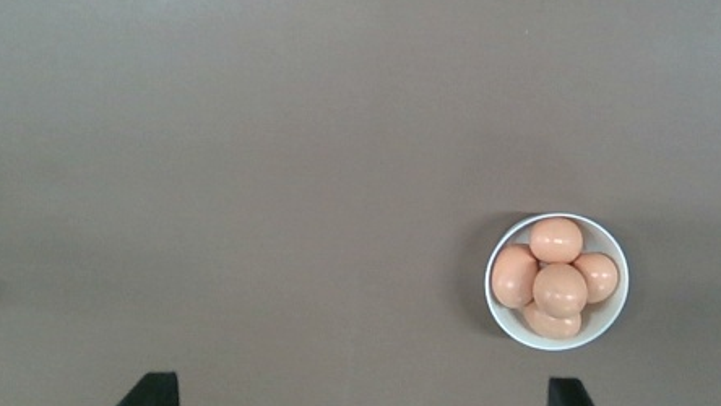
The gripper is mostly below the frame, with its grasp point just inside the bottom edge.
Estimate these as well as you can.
Distance from the fingertips to the orange-brown egg near <598, 268>: 38.6 cm.
Seen from the wrist camera, the bowl near <598, 317> is offset from the fingertips by 17.2 cm to the right.
From the lens, the bowl near <598, 317> is about 52.6 cm away.
